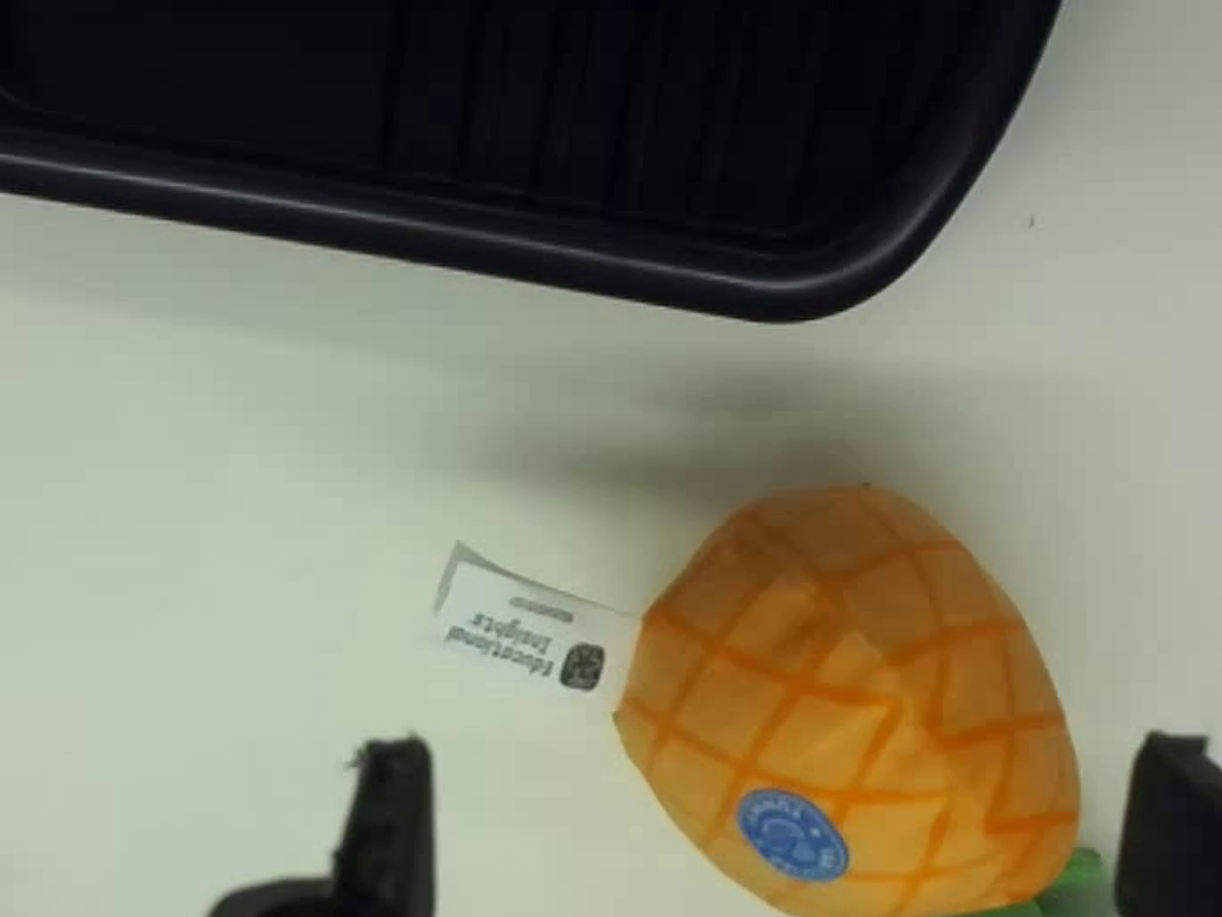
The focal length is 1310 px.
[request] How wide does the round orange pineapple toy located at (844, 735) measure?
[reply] Probably around 89 millimetres.
